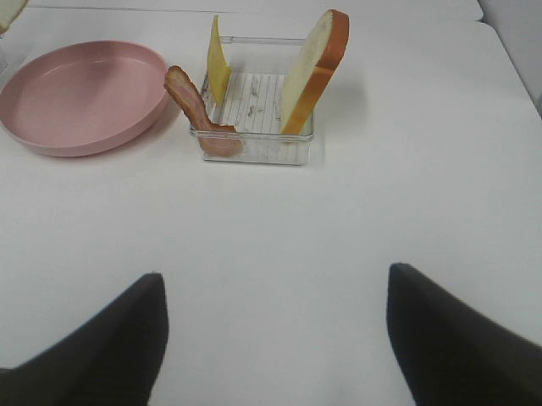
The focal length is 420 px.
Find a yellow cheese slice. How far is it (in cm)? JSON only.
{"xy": [218, 72], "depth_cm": 53.9}
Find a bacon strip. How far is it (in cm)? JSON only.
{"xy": [181, 89], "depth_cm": 43.6}
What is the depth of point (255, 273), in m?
0.393
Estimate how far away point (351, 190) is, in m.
0.455
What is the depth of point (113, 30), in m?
0.663
